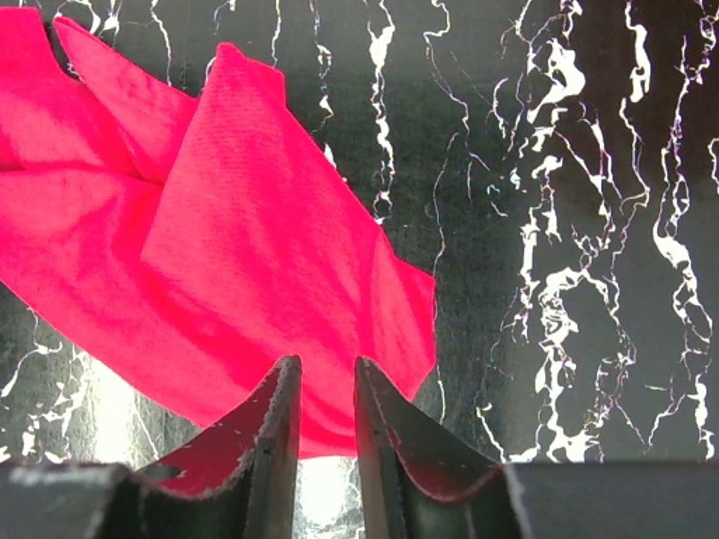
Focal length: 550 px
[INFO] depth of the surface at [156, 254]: 312 mm.
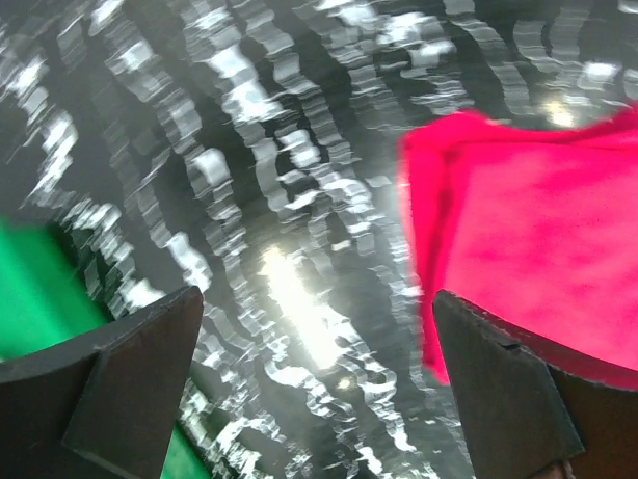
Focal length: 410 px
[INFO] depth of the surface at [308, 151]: 321 mm.
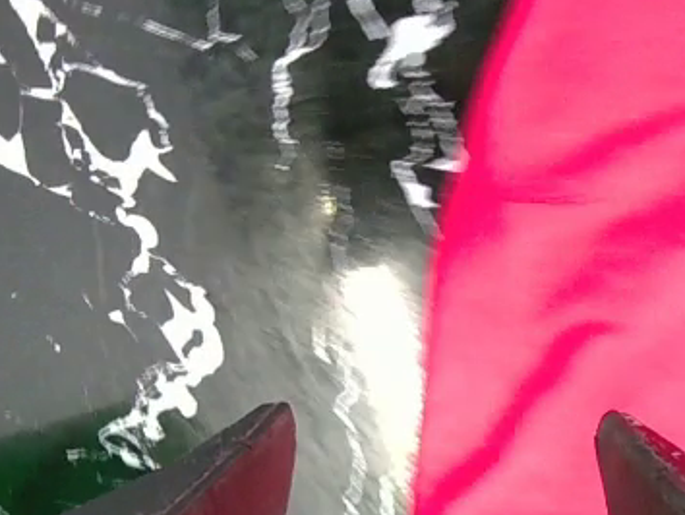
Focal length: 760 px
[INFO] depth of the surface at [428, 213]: 211 mm.
